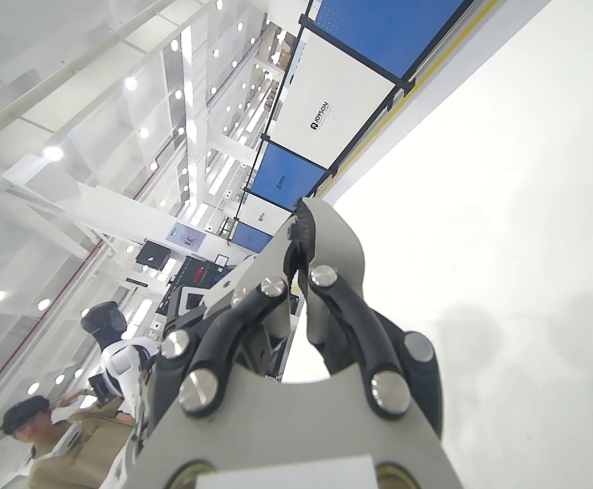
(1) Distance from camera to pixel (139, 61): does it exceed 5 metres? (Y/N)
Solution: N
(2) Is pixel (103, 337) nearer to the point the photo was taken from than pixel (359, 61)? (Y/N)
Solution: Y
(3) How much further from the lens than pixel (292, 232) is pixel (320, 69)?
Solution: 1.72 metres
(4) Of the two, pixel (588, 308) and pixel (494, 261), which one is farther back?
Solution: pixel (494, 261)
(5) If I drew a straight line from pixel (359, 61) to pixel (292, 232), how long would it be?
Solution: 2.18 metres
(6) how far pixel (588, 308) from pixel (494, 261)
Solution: 0.07 metres
